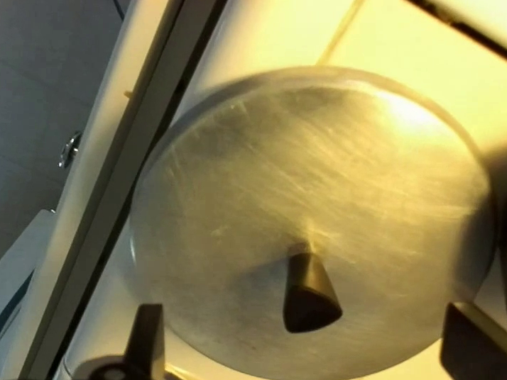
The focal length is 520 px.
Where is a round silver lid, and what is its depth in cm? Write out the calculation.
Location: (317, 164)
Opposite edges: (130, 224), (493, 224)
Size in the image = 493 − 130 = 363 px
Physical size ≈ 14.7 cm
Depth = focal length × physical size ÷ size in the image = 520 × 14.7 ÷ 363 = 21.1 cm
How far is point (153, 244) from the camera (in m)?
0.228
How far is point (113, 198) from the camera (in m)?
0.310
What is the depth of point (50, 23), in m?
1.127
